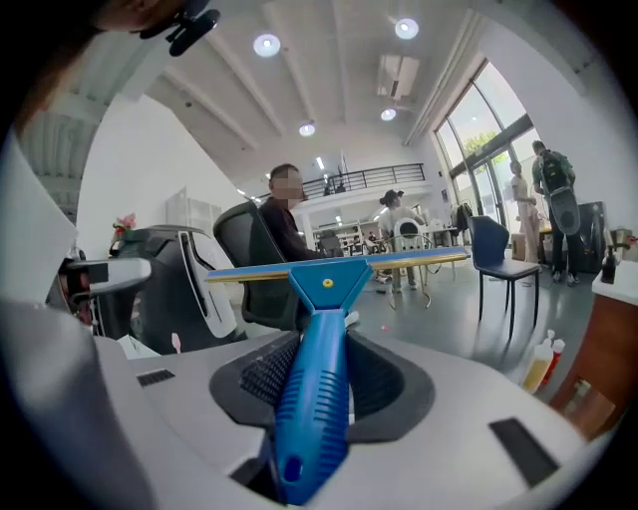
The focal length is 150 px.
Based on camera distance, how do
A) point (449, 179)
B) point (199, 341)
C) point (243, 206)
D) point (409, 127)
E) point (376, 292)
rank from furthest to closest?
point (409, 127) > point (449, 179) > point (376, 292) > point (199, 341) > point (243, 206)

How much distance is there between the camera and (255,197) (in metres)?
6.772

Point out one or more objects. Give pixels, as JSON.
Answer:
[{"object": "squeegee", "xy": [317, 389]}]

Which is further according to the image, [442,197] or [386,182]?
[386,182]

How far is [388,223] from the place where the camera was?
159.0 cm

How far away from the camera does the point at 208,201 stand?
7.734 ft

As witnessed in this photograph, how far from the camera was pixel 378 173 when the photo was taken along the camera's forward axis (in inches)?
227.38

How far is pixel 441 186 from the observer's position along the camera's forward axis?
4643 millimetres

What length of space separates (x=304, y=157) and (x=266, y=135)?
1966 millimetres

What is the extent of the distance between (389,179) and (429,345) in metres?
6.598

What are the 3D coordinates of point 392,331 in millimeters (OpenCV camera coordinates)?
(601, 640, 1154)

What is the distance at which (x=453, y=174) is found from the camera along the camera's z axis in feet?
13.201

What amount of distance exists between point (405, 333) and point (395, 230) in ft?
3.191

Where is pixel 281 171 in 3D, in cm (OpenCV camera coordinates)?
(-24.0, -50.4, 81.1)

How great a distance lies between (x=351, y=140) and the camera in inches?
218.08

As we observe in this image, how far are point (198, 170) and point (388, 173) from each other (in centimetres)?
653.9

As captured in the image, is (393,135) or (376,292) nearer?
(376,292)

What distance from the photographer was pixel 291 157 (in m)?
5.944
